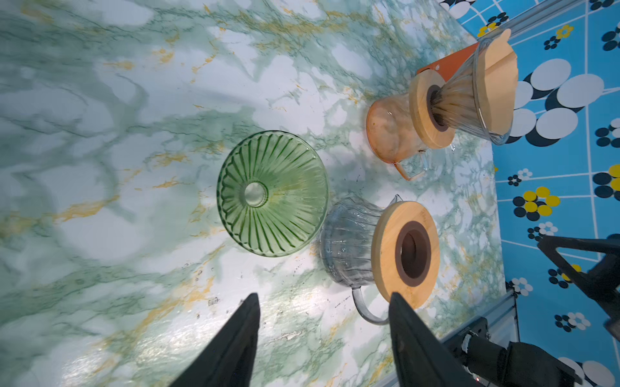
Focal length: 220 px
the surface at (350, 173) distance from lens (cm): 32.8
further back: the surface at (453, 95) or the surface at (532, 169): surface at (532, 169)
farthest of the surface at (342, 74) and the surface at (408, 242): surface at (342, 74)
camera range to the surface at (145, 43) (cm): 20.0
